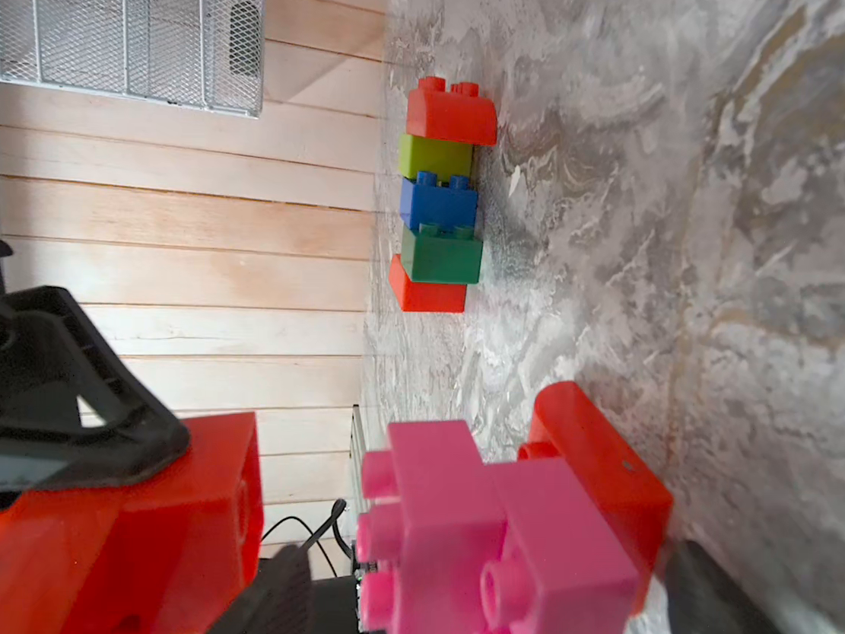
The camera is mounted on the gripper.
Q1. The red brick located at (598,466): still ahead of the fingertips after they advance 0.06 metres in the direction they face? (yes/no)
A1. no

Q2. Lining up with the red brick located at (598,466) — what's the left/right and up/down move for the gripper?
A2. right by 0.023 metres, then up by 0.000 metres

